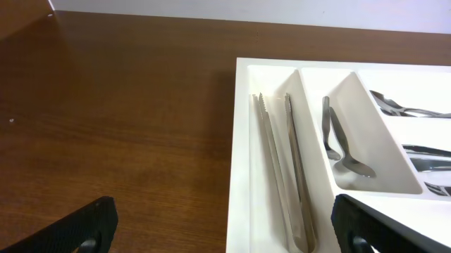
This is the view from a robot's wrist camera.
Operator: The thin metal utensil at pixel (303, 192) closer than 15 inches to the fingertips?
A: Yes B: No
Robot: A
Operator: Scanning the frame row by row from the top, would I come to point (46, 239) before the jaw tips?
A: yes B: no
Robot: B
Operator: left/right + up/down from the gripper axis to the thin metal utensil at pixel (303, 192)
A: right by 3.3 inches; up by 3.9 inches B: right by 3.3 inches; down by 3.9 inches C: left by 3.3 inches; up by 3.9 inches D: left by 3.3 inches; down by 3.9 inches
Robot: B
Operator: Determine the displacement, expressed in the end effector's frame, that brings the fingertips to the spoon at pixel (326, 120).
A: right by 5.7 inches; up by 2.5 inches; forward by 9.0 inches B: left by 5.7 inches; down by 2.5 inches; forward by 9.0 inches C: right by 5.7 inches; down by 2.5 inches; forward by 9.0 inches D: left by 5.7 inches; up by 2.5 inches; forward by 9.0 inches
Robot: C
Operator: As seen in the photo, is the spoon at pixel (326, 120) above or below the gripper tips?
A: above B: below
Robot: A
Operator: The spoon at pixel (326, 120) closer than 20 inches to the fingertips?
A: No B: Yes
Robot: B
